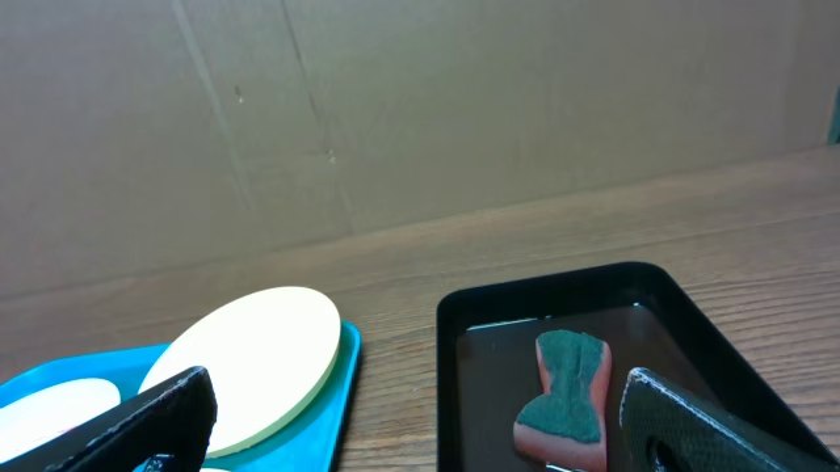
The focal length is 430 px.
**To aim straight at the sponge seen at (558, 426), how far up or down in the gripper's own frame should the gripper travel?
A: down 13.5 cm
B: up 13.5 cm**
A

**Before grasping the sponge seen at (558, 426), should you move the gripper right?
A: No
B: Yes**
B

